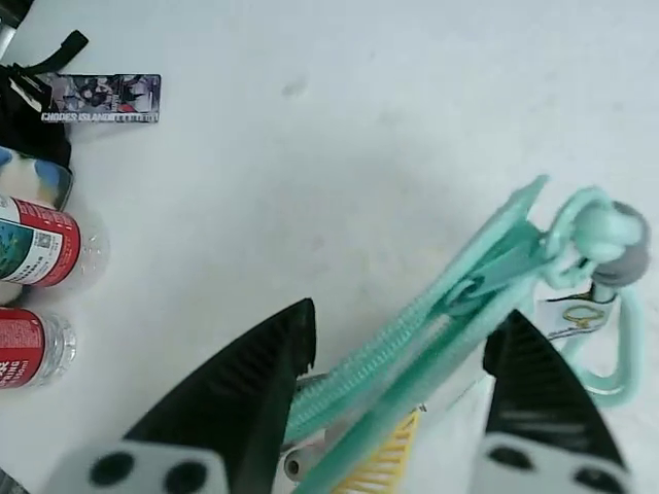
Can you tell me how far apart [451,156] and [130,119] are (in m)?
0.300

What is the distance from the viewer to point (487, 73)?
35.4cm

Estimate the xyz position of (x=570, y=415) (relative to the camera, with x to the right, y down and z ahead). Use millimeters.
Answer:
(43, 32, 88)

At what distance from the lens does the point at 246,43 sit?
1.424ft

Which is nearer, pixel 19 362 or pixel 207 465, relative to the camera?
pixel 207 465

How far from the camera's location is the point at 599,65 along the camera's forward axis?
0.329m

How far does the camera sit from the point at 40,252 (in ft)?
1.166

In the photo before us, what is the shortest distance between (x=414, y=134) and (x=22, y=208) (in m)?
0.300

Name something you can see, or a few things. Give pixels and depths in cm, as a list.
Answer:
- dark printed card (100,99): 44.2 cm

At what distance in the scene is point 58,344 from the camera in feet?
1.279

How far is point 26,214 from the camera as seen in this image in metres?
0.347

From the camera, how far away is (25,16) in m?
0.552

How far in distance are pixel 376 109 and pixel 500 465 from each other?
13.12 inches

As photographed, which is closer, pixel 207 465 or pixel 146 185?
pixel 207 465

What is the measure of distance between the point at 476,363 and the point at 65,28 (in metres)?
0.557

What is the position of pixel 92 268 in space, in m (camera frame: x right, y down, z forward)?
(-0.219, 0.018, 0.411)

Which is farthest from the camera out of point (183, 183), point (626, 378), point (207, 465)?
point (183, 183)

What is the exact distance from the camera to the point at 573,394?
94 mm
